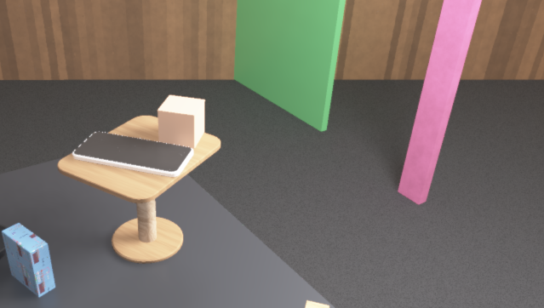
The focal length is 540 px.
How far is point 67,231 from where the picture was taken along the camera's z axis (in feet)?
2.847

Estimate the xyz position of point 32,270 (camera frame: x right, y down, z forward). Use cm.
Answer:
(-32.3, 15.7, 71.5)

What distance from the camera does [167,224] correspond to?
894 mm

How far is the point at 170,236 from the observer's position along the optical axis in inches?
34.09

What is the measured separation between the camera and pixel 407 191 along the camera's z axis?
232.9cm

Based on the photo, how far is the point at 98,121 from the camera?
8.973 feet

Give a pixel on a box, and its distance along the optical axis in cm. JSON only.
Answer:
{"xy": [29, 259], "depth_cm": 70.8}

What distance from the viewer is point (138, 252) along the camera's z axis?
0.827m

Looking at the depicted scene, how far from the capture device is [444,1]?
6.456ft

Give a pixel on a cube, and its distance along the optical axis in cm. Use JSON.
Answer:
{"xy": [181, 121], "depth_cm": 78.2}

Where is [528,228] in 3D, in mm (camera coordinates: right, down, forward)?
(1020, 298, 2219)

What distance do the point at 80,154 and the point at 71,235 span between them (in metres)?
0.183

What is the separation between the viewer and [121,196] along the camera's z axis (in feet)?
2.259
